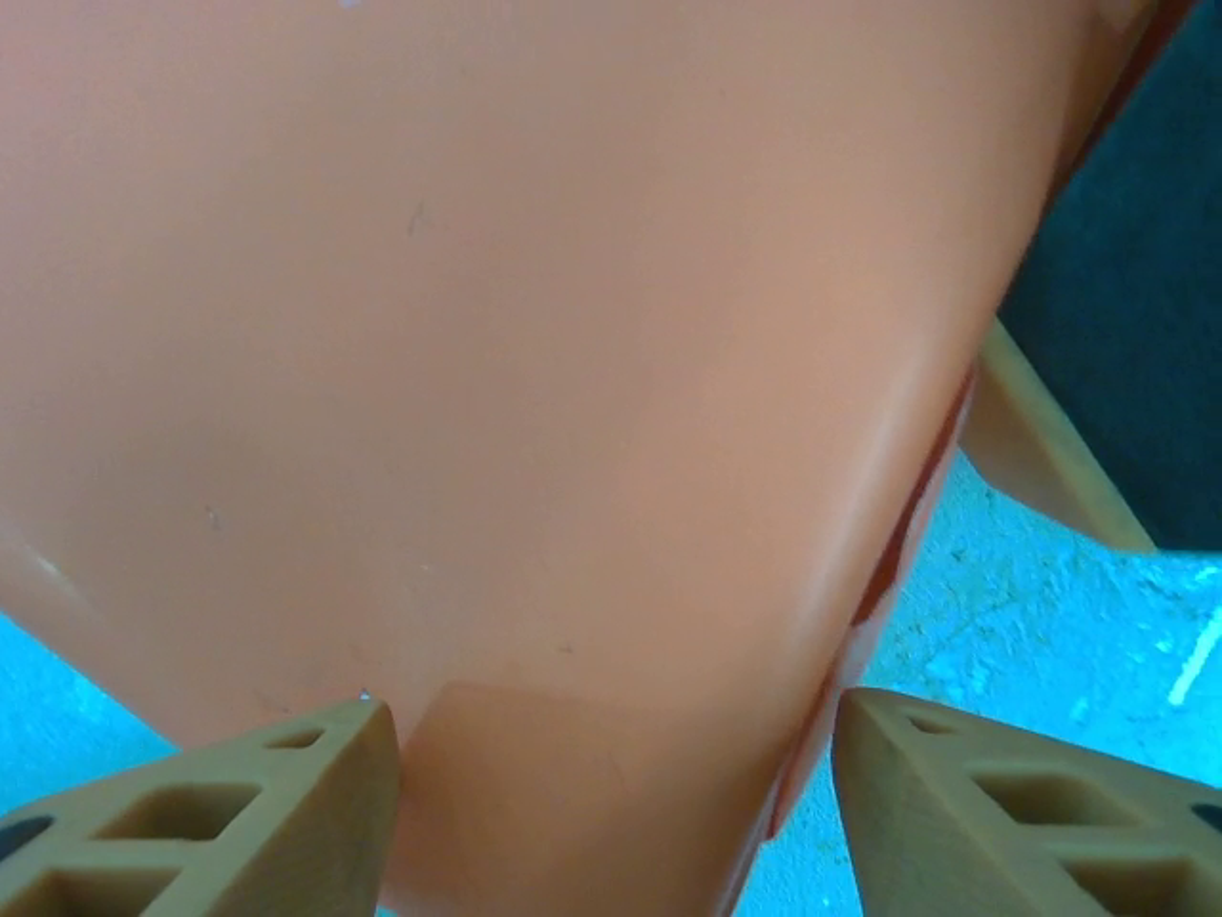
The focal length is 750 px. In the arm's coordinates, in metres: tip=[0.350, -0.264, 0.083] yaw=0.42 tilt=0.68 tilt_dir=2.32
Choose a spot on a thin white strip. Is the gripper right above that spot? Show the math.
Thin white strip: pixel (1211, 635)
Where the gripper would land: (609, 725)
Error right in the image ≈ 0.095 m
Error up in the image ≈ 0.010 m
Image right, in the arm's axes = (cos(yaw), sin(yaw)) = (cos(0.42), sin(0.42)) = (0.913, 0.408)
Image up, in the arm's axes = (-sin(yaw), cos(yaw)) = (-0.408, 0.913)
Move = error right × image right + error up × image up = 0.095 × (0.913, 0.408) + 0.010 × (-0.408, 0.913) = (0.083, 0.048) m
New position = tip + move = (0.350, -0.264) + (0.083, 0.048) = (0.433, -0.216) m
Distance to move = √(0.083² + 0.048²) = 0.096 m
Lined up (within 0.02 m)? 0.096 ≥ 0.02, so no
